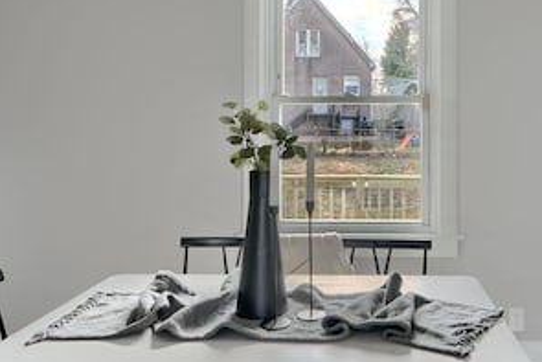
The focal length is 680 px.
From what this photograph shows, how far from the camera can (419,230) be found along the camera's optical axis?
3710 millimetres

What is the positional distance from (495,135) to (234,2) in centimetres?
158

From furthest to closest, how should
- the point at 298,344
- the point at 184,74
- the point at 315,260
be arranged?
the point at 184,74
the point at 315,260
the point at 298,344

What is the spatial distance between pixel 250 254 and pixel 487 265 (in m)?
2.04

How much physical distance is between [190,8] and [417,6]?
4.09ft

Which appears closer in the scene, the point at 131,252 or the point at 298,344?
the point at 298,344

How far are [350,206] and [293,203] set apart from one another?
32 cm

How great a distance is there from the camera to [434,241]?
3581 mm

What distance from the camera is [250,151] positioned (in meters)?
1.93

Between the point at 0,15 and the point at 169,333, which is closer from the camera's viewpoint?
the point at 169,333

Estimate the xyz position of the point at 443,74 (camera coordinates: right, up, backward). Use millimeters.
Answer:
(925, 570, -3520)

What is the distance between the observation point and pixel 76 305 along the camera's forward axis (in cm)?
227

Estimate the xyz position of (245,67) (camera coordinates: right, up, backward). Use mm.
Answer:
(-133, 619, -3683)

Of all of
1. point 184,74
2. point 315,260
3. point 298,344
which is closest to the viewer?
point 298,344

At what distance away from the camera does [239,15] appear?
145 inches

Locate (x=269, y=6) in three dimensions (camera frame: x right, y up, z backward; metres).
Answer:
(-0.01, 0.97, -3.73)

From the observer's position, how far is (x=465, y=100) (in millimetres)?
3518

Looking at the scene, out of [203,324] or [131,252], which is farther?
[131,252]

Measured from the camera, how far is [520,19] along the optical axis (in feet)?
11.3

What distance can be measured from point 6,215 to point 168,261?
931 mm

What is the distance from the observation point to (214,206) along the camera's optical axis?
149 inches

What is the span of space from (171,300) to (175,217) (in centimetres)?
174

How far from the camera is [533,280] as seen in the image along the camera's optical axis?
3.54m
